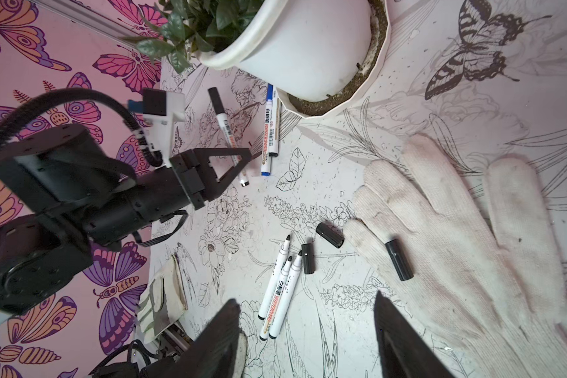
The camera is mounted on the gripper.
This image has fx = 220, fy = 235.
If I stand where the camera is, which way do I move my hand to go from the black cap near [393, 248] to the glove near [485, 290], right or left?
Right
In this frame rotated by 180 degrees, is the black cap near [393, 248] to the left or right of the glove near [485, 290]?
Right
